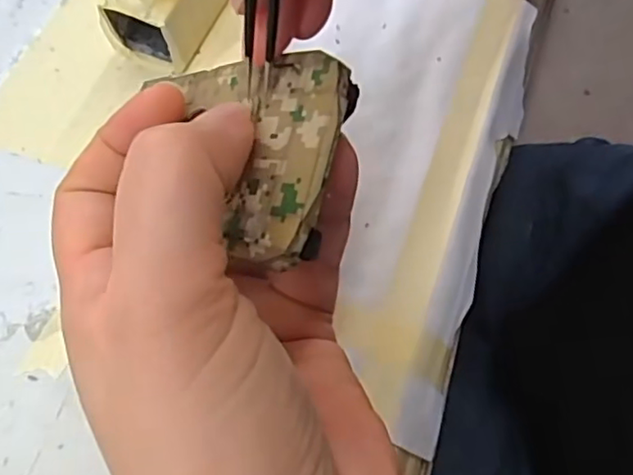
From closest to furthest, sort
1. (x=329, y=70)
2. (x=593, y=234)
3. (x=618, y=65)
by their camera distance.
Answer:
(x=329, y=70) → (x=593, y=234) → (x=618, y=65)

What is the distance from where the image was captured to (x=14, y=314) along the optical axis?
225 millimetres

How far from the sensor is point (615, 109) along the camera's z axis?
3.568 ft

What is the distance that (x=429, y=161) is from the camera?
23.3 cm

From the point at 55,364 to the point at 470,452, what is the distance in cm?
22.0

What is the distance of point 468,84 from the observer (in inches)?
9.54

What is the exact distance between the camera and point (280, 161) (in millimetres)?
137

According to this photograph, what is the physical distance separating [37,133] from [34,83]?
0.025 metres

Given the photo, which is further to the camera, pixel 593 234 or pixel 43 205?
pixel 593 234

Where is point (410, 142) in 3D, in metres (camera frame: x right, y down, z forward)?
(0.036, -0.037, 0.236)

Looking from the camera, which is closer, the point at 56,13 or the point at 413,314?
the point at 413,314

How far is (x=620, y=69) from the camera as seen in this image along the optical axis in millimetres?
1086

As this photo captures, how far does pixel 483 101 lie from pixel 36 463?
0.202 m

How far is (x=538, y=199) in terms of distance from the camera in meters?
0.395

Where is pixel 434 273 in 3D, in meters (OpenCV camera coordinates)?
(0.042, 0.012, 0.221)

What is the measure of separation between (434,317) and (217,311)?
0.120 m

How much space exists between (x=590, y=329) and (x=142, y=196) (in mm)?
264

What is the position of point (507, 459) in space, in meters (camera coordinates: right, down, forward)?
(0.099, 0.113, 0.336)

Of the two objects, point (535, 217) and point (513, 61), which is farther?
point (535, 217)

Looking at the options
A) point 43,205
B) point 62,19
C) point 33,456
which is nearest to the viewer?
point 33,456

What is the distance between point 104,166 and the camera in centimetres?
16.9

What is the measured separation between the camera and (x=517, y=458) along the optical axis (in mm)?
335

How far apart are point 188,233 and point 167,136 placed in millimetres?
21
